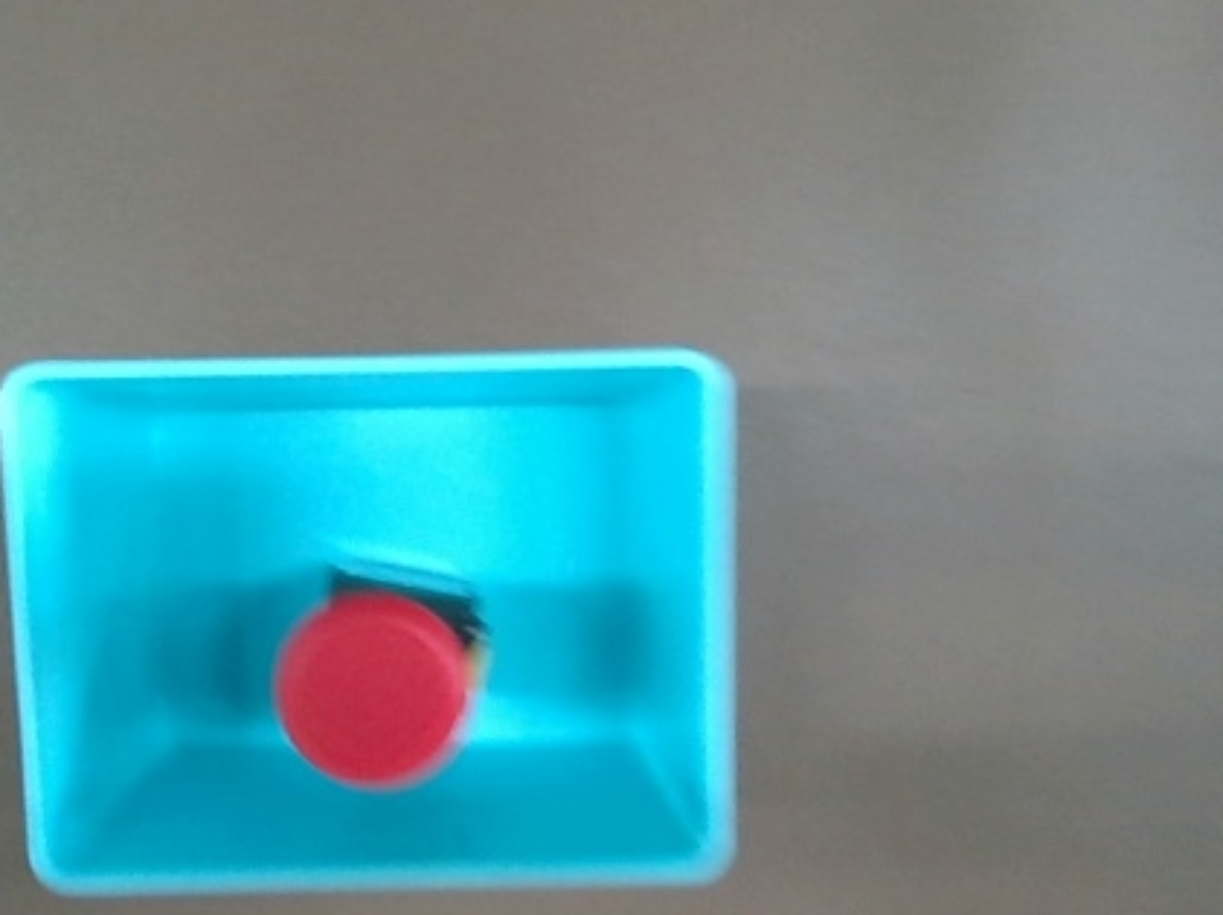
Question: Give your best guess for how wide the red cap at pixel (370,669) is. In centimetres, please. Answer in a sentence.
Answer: Width-wise, the red cap at pixel (370,669) comes in at 3.7 cm.

